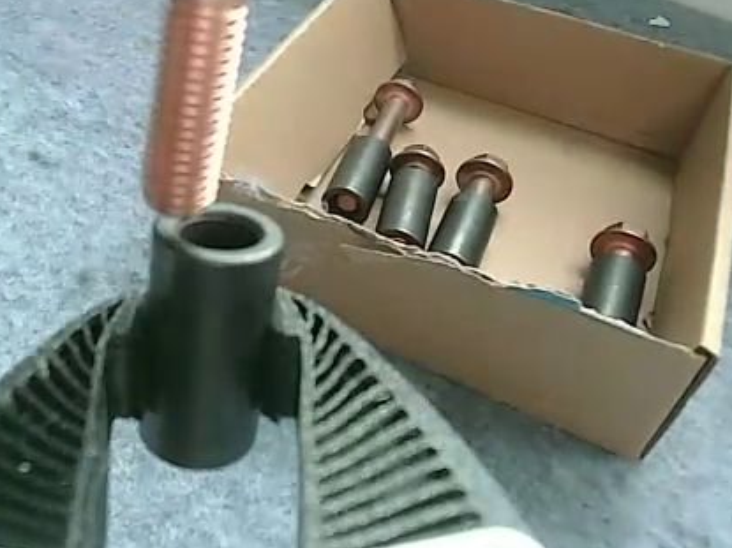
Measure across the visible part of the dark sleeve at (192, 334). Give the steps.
Physical span ≈ 1.9 cm
Edge pixels: (132, 329), (266, 341)
Span in the image = √((266 - 132)² + (341 - 329)²) = 135 px
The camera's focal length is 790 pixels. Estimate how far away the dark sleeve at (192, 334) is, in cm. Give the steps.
Distance from the camera = focal length × physical span / span in the image = 790 × 1.9 / 135 = 11.1 cm
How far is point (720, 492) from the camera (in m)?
0.218
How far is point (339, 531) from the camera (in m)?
0.079
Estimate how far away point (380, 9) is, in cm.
33.8
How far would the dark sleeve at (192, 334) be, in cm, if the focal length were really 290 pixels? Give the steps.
Distance from the camera = focal length × physical span / span in the image = 290 × 1.9 / 135 = 4.1 cm
